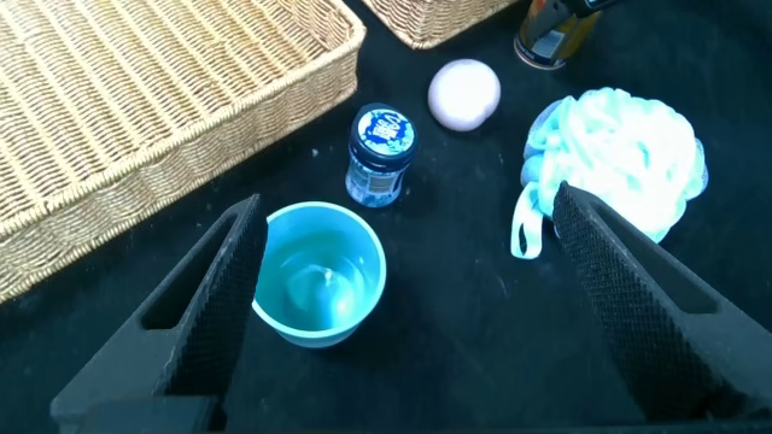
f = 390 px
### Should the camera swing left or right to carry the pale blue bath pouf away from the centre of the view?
left

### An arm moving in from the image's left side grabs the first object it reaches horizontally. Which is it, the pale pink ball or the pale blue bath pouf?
the pale pink ball

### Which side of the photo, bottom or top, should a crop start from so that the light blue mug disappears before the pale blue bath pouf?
bottom

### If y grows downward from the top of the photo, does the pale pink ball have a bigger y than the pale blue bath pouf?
no

